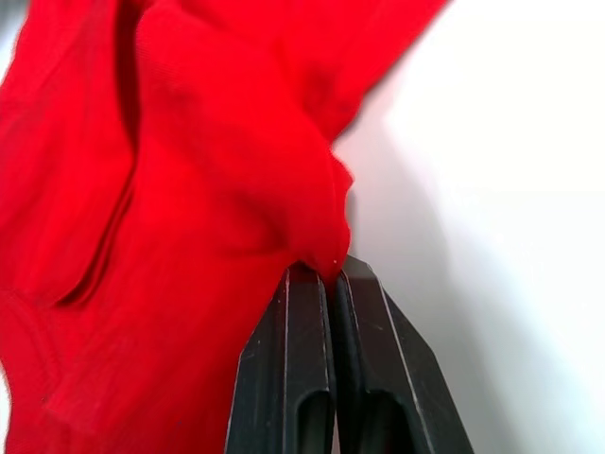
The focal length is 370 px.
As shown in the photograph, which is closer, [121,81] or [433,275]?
[433,275]

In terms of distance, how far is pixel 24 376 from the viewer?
14.6 cm

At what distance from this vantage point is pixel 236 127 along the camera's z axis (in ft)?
0.341

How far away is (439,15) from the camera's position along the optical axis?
4.31 inches

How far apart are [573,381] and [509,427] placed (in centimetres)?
1.6

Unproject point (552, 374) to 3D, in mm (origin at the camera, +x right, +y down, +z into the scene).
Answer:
(53, 32, 78)

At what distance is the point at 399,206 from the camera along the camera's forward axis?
101 mm

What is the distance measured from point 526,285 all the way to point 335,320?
0.047m

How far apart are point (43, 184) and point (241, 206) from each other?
11.7 cm

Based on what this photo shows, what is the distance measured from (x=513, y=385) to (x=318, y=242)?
5.3cm

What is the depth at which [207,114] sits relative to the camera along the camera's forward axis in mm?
110

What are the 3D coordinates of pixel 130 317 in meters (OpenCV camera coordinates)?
(-0.059, 0.032, 0.125)

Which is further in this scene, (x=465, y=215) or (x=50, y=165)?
(x=50, y=165)

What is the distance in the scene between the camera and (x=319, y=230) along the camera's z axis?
0.277ft

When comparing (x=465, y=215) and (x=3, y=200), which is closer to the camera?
(x=465, y=215)

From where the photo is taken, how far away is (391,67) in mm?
108

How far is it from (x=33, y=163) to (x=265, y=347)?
0.541 ft

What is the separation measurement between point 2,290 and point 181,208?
0.103 metres

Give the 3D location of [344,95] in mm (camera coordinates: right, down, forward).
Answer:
(12, -37, 105)

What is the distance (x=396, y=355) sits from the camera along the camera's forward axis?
0.061 meters

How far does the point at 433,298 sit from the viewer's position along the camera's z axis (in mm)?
92
